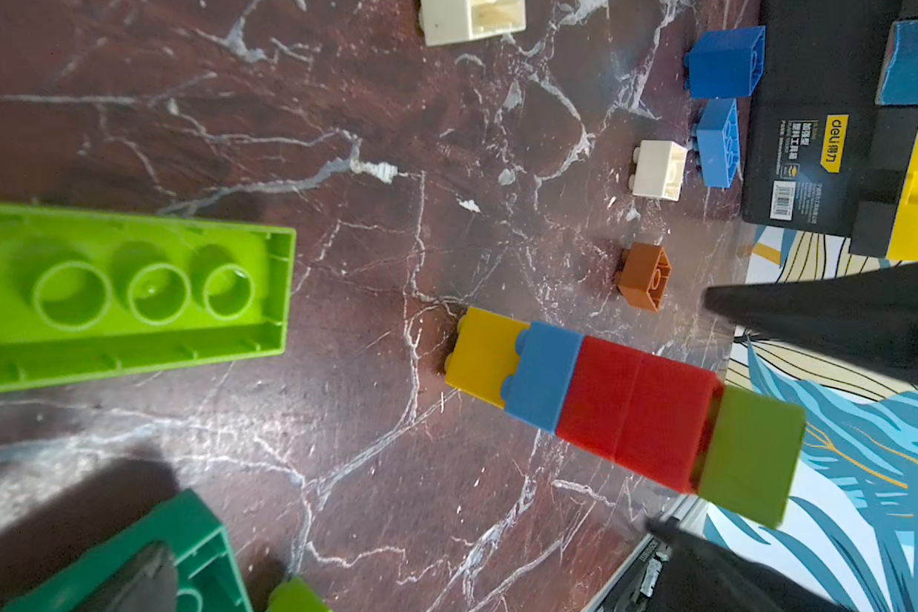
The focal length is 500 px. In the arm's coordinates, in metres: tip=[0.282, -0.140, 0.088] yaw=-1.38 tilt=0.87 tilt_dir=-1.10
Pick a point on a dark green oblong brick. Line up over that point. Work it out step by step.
Dark green oblong brick: at (202, 566)
Going straight down, the gripper lands at: (229, 421)
Error right in the picture ≈ -0.019 m
Error up in the picture ≈ -0.021 m
Picture right, in the arm's axes = (cos(yaw), sin(yaw)) = (cos(-1.38), sin(-1.38)) = (0.190, -0.982)
Picture up, in the arm's axes = (-sin(yaw), cos(yaw)) = (0.982, 0.190)
Move = error right · picture right + error up · picture up = -0.019 · (0.190, -0.982) + (-0.021) · (0.982, 0.190) = (-0.024, 0.015) m
New position = tip + move = (0.282, -0.140) + (-0.024, 0.015) = (0.258, -0.125) m
Length of the move = √((-0.024)² + 0.015²) = 0.028 m
Lined up already (within 0.02 m)? 0.028 ≥ 0.02, so no
